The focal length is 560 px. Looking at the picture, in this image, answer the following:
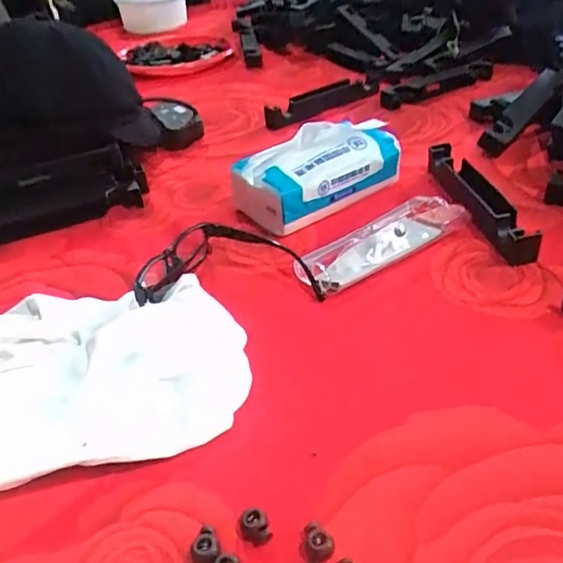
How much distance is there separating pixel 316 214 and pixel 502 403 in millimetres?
259

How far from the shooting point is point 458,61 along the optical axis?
2.627 feet

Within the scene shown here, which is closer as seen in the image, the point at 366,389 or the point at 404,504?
the point at 404,504

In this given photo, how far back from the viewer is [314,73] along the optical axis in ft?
3.003

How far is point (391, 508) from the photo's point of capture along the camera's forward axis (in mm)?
308

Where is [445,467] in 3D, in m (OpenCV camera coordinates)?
(0.095, 0.109, 0.324)

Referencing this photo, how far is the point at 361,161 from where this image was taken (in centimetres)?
54.3

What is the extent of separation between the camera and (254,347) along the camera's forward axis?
40.7 cm

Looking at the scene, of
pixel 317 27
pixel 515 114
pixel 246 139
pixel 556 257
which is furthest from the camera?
pixel 317 27

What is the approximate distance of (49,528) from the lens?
0.318 metres

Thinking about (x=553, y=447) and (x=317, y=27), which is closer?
(x=553, y=447)

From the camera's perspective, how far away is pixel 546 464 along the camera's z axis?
31.7cm

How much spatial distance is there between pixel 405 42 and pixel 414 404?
2.240 feet

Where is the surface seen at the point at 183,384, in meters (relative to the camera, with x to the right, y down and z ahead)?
(-0.064, 0.068, 0.364)

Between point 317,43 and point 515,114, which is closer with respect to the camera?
point 515,114

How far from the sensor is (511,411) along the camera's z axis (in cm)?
34.8

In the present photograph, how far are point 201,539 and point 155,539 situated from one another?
3.0 centimetres

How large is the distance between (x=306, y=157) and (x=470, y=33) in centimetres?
47.8

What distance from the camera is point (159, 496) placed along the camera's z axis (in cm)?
32.8

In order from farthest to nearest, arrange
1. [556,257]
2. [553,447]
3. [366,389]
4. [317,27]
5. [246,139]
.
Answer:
[317,27]
[246,139]
[556,257]
[366,389]
[553,447]

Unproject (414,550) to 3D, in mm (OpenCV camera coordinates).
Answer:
(69, 139, 288)

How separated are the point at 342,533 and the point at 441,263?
25.6 cm

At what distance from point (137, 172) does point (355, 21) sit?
1.726 ft
